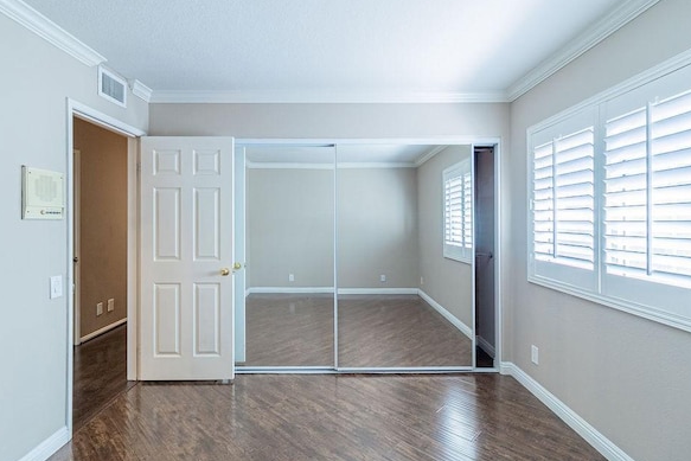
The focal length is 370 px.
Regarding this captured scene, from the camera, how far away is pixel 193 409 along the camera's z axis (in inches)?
111

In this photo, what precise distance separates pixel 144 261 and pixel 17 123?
1537 mm

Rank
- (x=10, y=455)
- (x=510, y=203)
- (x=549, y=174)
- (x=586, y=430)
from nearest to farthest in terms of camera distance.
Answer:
(x=10, y=455) → (x=586, y=430) → (x=549, y=174) → (x=510, y=203)

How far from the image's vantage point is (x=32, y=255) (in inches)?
84.4

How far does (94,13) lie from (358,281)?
9.77 ft

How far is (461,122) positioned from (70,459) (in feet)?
12.9

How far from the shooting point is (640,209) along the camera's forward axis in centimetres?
204

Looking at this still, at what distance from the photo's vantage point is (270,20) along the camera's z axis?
7.24 feet

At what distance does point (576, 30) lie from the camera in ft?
7.82

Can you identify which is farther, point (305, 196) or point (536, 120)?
point (305, 196)

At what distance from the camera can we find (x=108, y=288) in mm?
4735

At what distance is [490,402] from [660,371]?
132 cm

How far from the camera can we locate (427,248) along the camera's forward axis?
151 inches

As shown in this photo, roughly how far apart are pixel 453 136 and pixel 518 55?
0.95 meters

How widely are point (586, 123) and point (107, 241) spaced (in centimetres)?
522

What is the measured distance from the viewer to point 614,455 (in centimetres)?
222

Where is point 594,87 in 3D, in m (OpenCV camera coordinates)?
(1.58, -0.91, 2.41)

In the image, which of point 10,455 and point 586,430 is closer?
point 10,455

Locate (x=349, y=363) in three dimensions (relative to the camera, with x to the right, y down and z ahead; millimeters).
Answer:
(31, 1292, 3652)

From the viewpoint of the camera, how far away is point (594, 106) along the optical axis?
239 centimetres

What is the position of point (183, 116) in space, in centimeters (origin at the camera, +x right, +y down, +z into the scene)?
(-155, -109, 350)

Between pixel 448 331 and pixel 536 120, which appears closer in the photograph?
pixel 536 120

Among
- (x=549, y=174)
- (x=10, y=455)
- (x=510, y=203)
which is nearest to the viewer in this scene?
(x=10, y=455)
